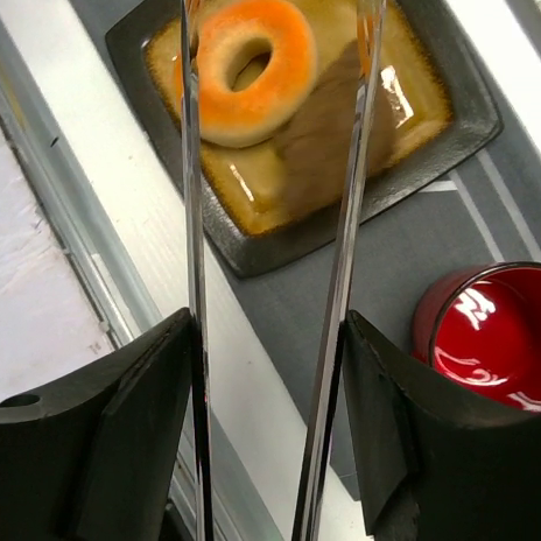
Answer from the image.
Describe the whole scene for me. The view looks down past two long, shiny gripper fingers with dark mounts. Below them is a dark-rimmed square plate with a tan-brown center, holding an orange-topped bread ring and a blurry brown patch. A shiny red cup sits to the right on a grey surface with pale stripes, and a white strip and metallic rail run along the left.
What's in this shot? A two-fingered gripper is held over a dark plate with a ring-shaped bagel or donut on it, with a glossy red cup off to the side.
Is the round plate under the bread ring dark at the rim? The rim is dark, but the plate is square, not round.
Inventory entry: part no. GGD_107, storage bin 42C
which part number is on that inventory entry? The part number is GGD_107.
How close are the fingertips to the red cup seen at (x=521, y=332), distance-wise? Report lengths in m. 0.210 m.
